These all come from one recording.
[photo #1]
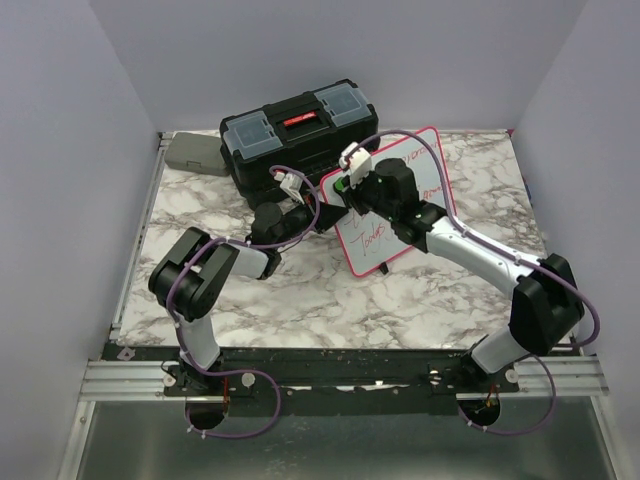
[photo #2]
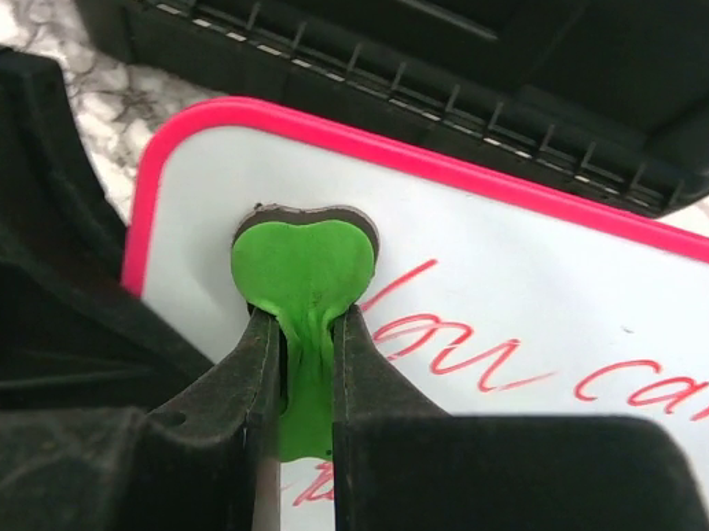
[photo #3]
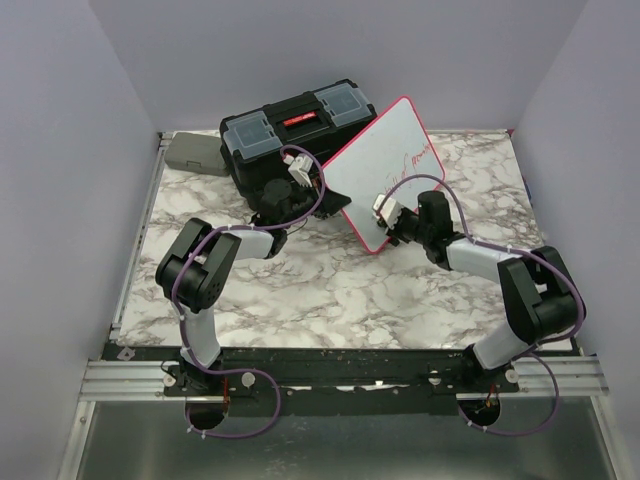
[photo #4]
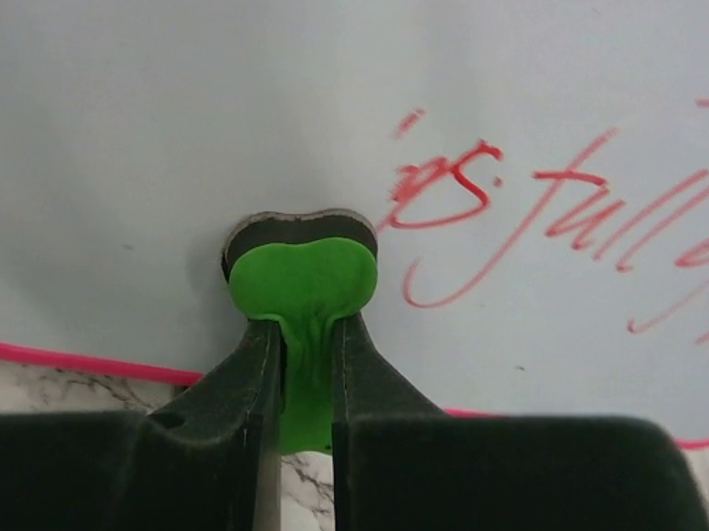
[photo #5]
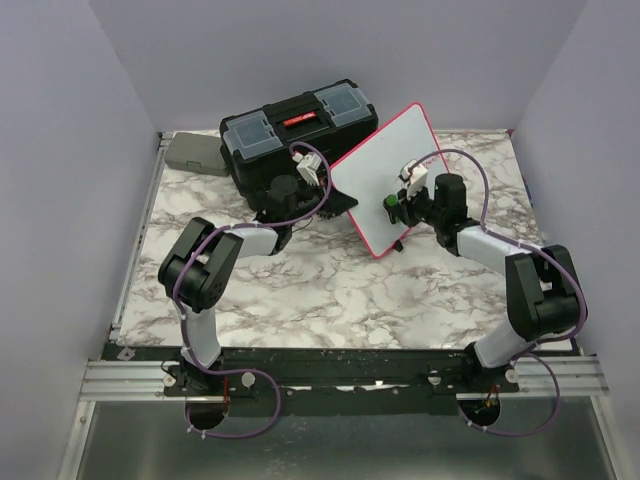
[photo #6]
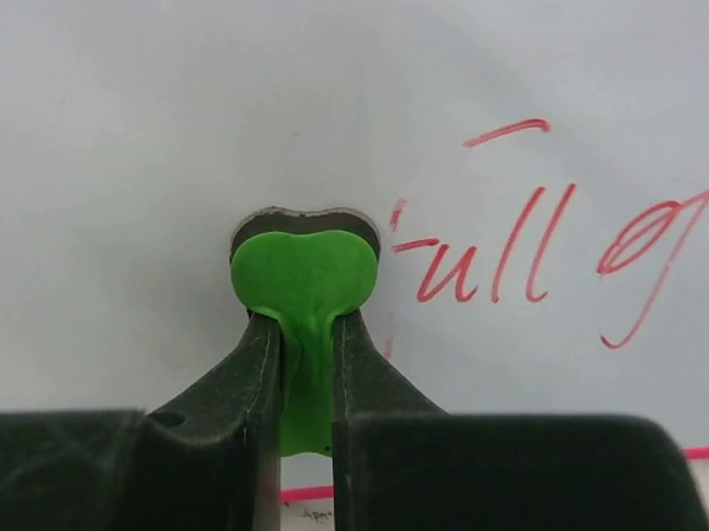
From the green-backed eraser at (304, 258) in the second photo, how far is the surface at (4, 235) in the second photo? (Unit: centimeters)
That's roughly 6.9 cm.
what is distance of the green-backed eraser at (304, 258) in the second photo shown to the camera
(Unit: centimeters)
The camera is 12.5 cm from the green-backed eraser at (304, 258) in the second photo shown.
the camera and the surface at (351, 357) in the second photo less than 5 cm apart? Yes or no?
No
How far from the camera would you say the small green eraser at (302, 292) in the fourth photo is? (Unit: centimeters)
Looks like 12.7 cm.
